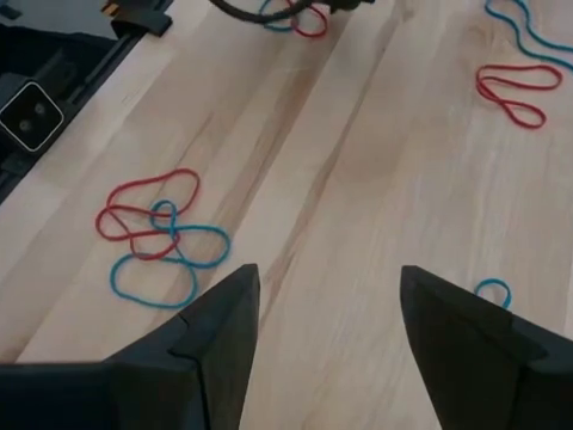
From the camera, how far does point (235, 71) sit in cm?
36.3

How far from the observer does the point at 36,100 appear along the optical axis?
0.994ft

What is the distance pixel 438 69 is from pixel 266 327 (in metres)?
0.280

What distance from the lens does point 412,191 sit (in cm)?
30.1

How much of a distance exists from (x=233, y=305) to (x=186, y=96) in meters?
0.309

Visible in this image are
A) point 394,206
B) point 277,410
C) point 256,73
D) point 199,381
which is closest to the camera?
point 199,381

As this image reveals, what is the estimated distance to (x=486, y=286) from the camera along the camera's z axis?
26.7cm

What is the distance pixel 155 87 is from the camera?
356 mm

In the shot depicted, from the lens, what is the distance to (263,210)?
0.297 meters

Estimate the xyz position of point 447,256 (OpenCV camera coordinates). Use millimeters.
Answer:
(116, 30, 277)

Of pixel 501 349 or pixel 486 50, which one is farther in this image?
pixel 486 50

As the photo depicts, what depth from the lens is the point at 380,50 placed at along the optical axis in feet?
1.215

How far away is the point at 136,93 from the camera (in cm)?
35.4

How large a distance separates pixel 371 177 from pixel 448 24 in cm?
20.3

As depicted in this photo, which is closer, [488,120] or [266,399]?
[266,399]

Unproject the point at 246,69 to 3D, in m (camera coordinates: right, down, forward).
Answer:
(-0.037, -0.136, 0.363)

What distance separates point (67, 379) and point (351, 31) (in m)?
0.409
